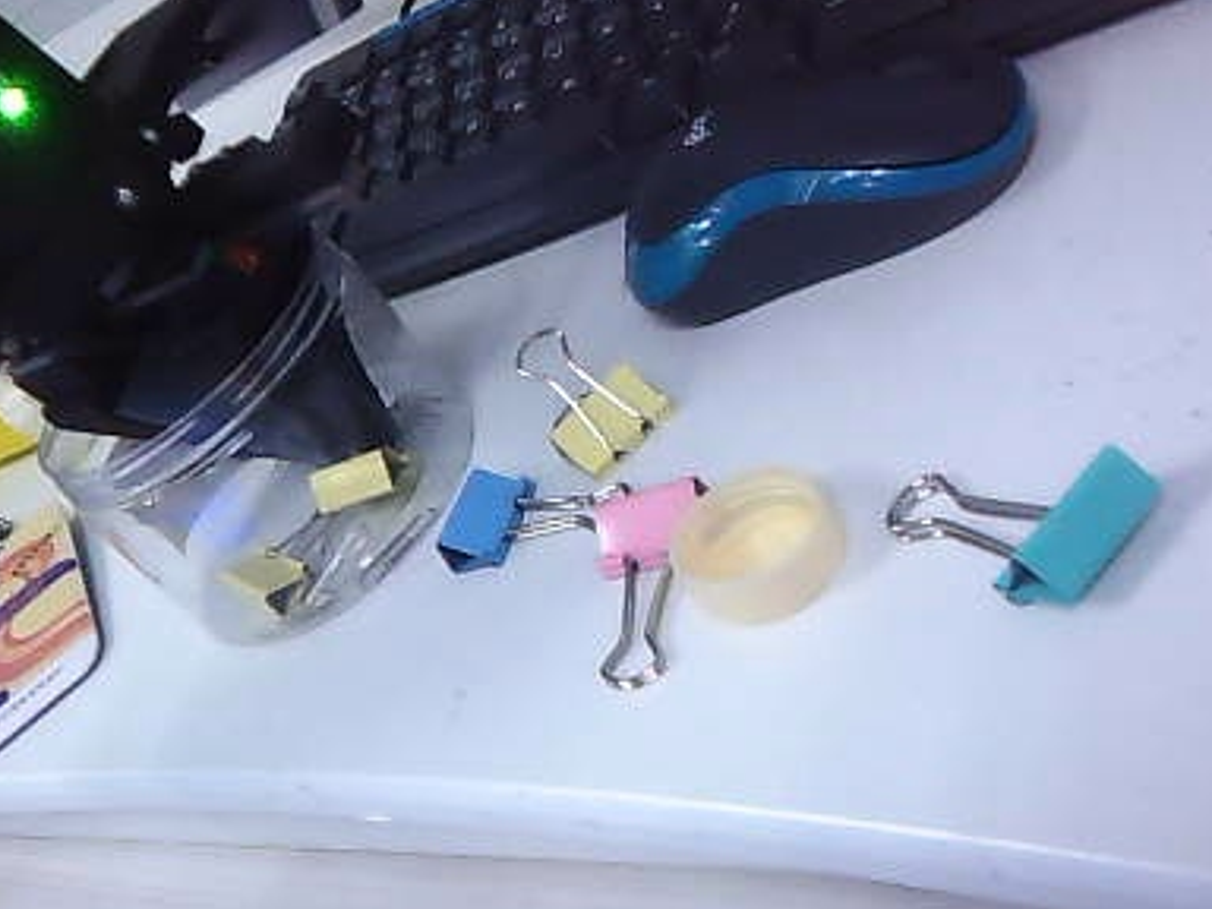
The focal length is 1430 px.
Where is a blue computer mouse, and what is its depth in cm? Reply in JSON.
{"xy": [828, 175], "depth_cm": 31.9}
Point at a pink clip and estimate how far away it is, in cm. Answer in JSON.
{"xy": [632, 525], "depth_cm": 31.2}
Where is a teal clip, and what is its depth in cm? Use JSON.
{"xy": [1081, 531], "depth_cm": 23.5}
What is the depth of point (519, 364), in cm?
40.3
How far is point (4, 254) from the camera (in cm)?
33.0
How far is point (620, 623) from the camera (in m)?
0.306
